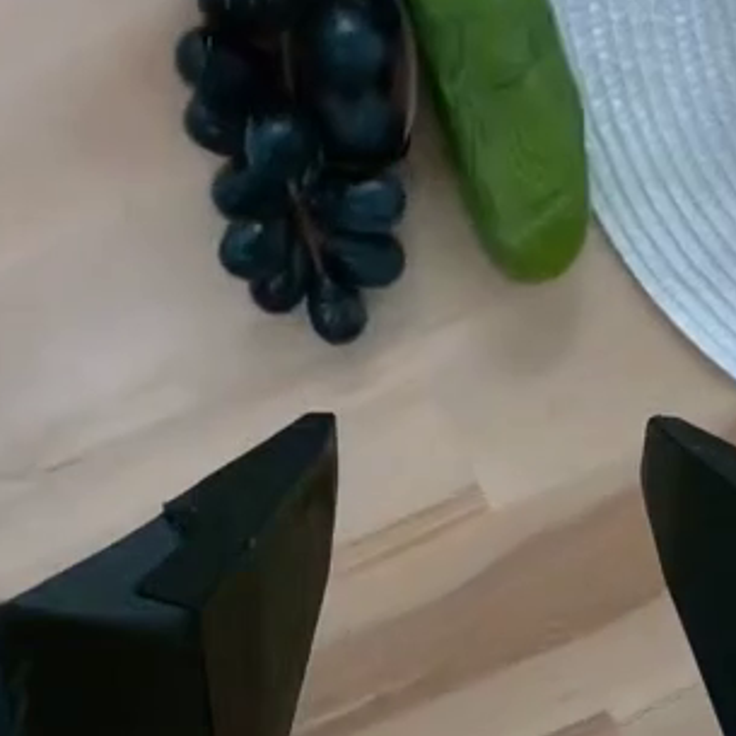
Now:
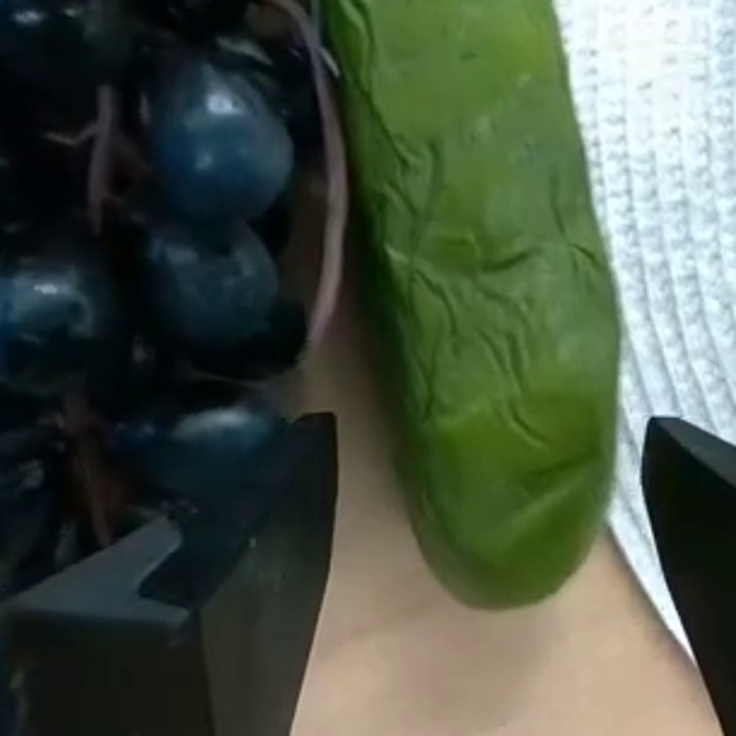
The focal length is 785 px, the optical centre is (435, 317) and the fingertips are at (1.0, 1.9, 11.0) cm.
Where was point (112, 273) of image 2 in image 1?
[305, 117]
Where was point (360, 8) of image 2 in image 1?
out of view
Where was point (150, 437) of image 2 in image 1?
[334, 198]
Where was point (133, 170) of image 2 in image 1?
[305, 64]
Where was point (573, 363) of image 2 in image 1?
[551, 137]
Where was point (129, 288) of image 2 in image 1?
[314, 124]
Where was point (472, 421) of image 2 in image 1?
[497, 174]
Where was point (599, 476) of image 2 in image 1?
[576, 202]
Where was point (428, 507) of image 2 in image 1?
[481, 226]
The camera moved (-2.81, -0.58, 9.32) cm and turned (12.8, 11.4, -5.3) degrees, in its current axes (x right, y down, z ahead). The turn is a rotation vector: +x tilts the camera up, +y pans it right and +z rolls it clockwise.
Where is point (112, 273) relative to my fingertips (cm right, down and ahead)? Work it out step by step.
Same point in image 1: (305, 117)
Lens distortion: small
Corrected for the turn = (305, 117) rotated by (-12.8, -11.4, 5.3) degrees = (156, 273)
Shift in x = 156 - 112 = 44 px
Pixels from centre = 156 - 435 = -279 px
Depth = (focal length * move right - pixels from centre * move ahead) / shift = (785 * (-2.81) - (-279) * 9.32) / 44 = (-2205.85 - (-2600.28)) / 44 = 394.43 / 44 = 9.0 cm
Right of the camera = (x - centre x) * depth / focal length = (112 - 435) * 9.0 / 785 = -3.7 cm
Down from the camera = (y - centre y) * depth / focal length = (273 - 317) * 9.0 / 785 = -0.5 cm
Offset = (right, down, depth) - fingertips = (-3.7, -0.5, 9.0) - (1.0, 1.9, 11.0) = (-4.7, -2.4, -2.0) cm
Would the fingertips close on that exact spot? no
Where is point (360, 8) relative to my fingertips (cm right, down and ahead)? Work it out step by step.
Same point in image 1: out of view, so can't triangulate
Estimated depth ~ 10.1 cm
Right of the camera = (x - centre x) * depth / focal length = (360 - 435) * 10.1 / 785 = -1.0 cm
Down from the camera = (y - centre y) * depth / focal length = (8 - 317) * 10.1 / 785 = -4.0 cm
Offset = (right, down, depth) - fingertips = (-1.0, -4.0, 10.1) - (1.0, 1.9, 11.0) = (-2.0, -5.9, -0.9) cm
Would the fingertips close on that exact spot? no
